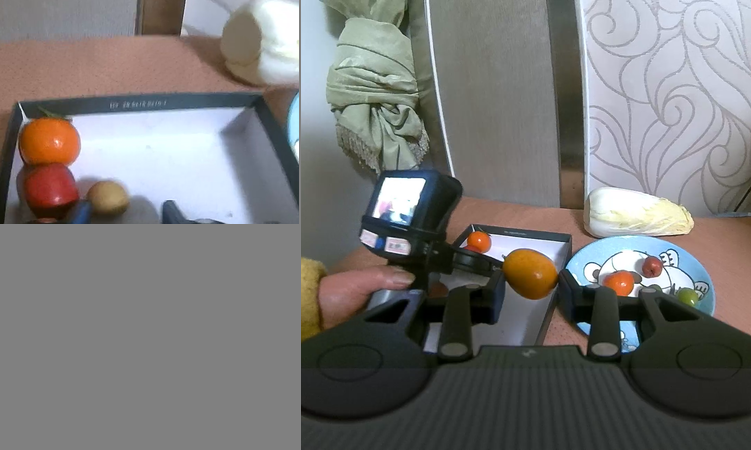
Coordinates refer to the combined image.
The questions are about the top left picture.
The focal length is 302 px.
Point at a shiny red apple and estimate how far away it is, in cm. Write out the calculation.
Pixel: (51, 189)
Opposite edges: (24, 197), (77, 187)
Apparent span = sqrt((77 - 24)^2 + (197 - 187)^2) = 54 px
Actual span ≈ 3.0 cm
Depth = focal length * actual span / apparent span = 302 * 3.0 / 54 = 16.8 cm
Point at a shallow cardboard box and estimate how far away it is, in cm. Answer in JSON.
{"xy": [267, 126], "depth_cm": 18.9}
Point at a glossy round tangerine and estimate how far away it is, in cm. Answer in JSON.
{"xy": [49, 139], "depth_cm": 17.0}
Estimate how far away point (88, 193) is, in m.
0.167
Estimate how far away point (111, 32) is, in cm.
36.2
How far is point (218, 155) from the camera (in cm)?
20.5
